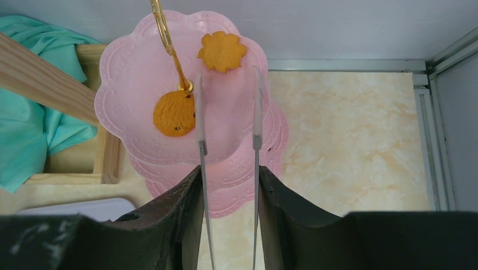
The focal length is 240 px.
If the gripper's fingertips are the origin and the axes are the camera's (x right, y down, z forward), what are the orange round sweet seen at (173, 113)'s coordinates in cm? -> [-5.4, -4.0, 6.5]
